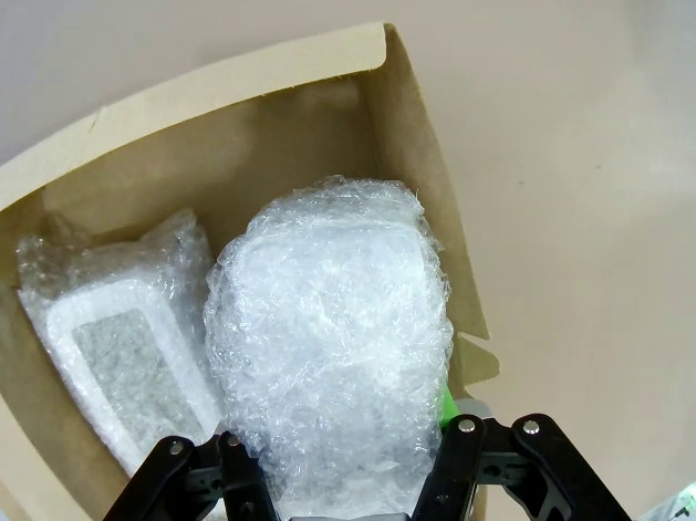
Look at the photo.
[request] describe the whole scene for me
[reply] An open cardboard box sits on a plain pale surface with two bubble-wrapped items inside. One is a bulky whitish bundle near the gripper, and the other, to its left, has a white border around a grey rectangle. Black gripper fingers reach in from the bottom edge, and a bit of green shows beside the bigger bundle.
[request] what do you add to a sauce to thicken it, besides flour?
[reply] A cornstarch slurry.
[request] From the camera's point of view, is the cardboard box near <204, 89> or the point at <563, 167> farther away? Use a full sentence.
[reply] Between the point at <563, 167> and the cardboard box near <204, 89>, the object deeper in the scene is the point at <563, 167>.
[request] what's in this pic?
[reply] A wrist camera view of a black gripper at an open cardboard box holding two items wrapped in clear bubble wrap.
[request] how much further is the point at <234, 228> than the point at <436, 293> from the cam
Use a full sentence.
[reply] From the viewpoint, the point at <234, 228> is farther than the point at <436, 293> by approximately 0.09 m.
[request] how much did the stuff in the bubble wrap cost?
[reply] Can't tell from a photo.
